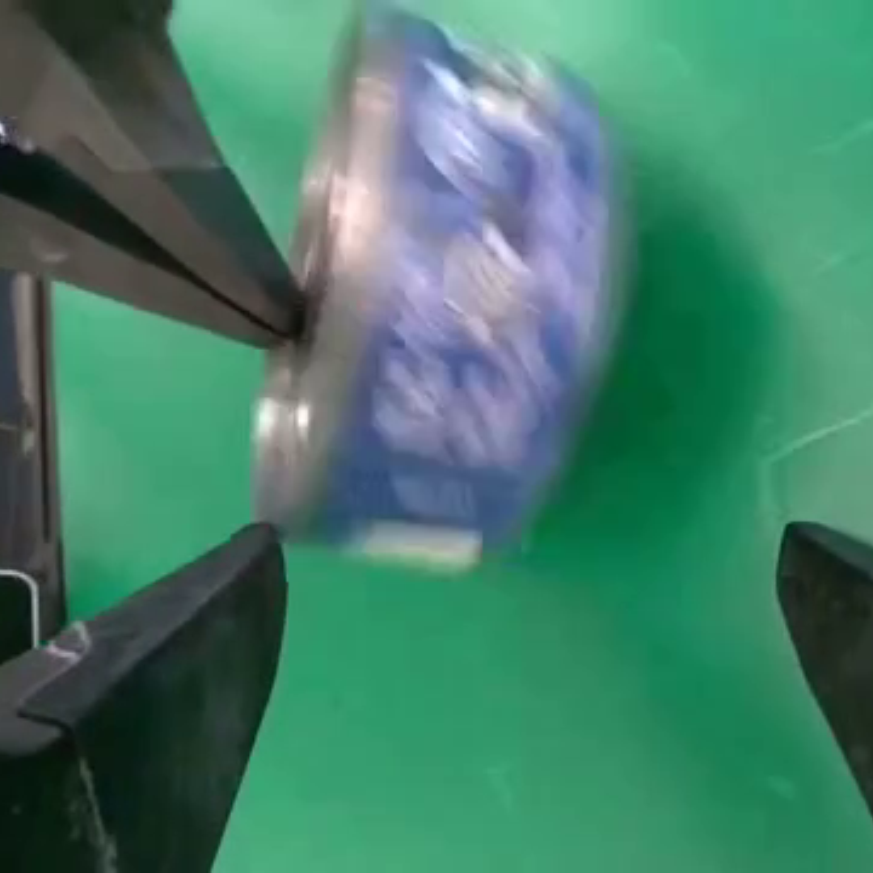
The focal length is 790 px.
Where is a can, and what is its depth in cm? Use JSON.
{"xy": [437, 318], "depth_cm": 11.0}
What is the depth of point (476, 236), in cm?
11.1
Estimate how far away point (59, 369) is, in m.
0.308
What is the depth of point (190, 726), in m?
0.075
